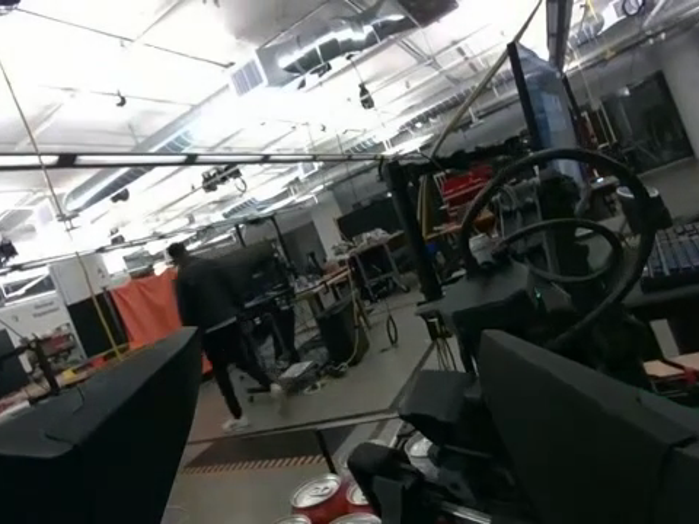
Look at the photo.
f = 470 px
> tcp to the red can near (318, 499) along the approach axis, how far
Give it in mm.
247 millimeters
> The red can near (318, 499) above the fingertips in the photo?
no
